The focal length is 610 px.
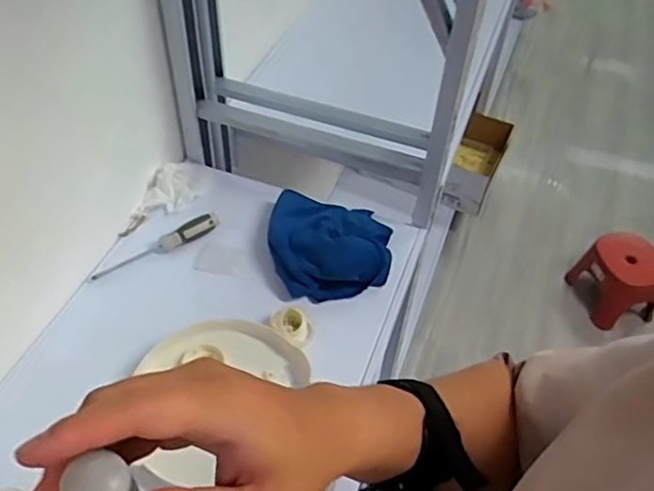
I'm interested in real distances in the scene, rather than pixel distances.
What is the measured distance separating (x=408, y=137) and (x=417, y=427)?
0.628 m

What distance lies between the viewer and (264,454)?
0.270 meters

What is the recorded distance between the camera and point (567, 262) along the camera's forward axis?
242.9 cm

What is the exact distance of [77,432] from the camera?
0.779 ft

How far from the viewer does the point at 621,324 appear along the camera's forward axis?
2020mm

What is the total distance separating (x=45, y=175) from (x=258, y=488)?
2.470ft

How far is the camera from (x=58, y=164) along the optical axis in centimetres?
88.9

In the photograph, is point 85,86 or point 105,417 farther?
point 85,86

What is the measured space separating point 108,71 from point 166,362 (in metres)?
0.417

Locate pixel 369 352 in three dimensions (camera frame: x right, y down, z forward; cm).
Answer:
(6.8, 17.1, 97.9)

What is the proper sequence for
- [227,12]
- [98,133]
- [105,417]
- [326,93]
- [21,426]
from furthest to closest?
[227,12]
[326,93]
[98,133]
[21,426]
[105,417]

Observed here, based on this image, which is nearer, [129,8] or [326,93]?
[129,8]

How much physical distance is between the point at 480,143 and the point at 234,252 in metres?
1.578

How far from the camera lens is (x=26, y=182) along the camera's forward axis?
878mm

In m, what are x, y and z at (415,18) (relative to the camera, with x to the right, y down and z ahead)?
(0.110, -0.282, 0.762)

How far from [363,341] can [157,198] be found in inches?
15.31

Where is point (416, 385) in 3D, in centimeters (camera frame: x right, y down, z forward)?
(6.0, 9.3, 40.7)

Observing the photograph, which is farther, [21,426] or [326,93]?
[326,93]

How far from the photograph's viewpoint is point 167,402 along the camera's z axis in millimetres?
253

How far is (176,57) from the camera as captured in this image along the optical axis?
2.953 feet

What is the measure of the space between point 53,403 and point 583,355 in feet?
2.067

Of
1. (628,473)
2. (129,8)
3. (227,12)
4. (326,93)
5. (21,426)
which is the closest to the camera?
(628,473)

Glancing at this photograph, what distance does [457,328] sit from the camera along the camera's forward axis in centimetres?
236.4
